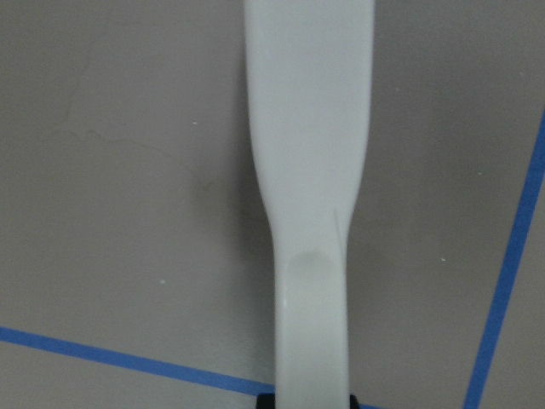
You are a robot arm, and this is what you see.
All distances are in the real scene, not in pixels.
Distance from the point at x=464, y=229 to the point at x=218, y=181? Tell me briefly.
About 15.4 cm, straight-line.
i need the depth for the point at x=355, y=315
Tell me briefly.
About 25.1 cm from the camera.
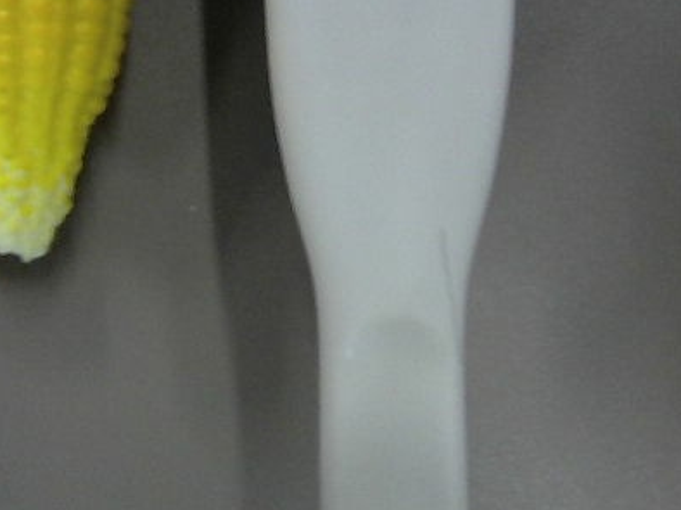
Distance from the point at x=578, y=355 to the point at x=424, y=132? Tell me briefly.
About 10.9 cm, straight-line.
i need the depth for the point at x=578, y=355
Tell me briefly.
About 19.8 cm from the camera.
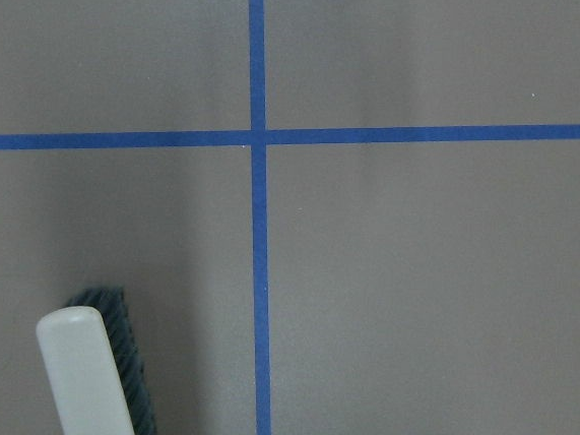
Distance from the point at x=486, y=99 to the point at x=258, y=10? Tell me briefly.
About 16.2 cm, straight-line.
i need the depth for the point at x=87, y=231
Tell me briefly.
About 31.3 cm from the camera.
